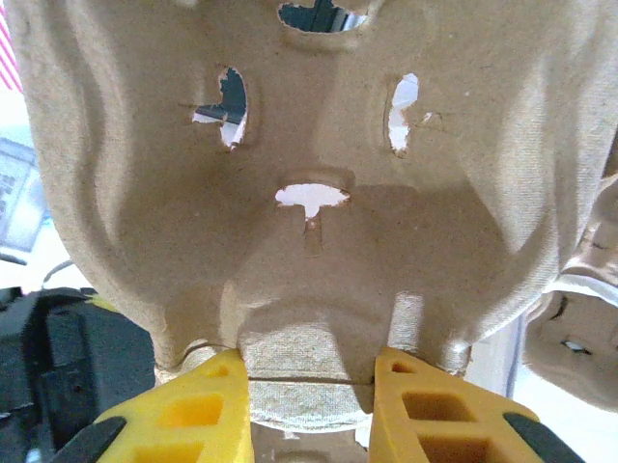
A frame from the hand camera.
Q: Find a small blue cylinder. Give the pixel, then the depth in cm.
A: Not found
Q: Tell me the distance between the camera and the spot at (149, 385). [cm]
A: 16.0
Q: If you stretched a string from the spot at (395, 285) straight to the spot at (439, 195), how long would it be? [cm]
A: 2.6
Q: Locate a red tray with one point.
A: No red tray visible
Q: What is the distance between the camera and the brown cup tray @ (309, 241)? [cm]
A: 9.5
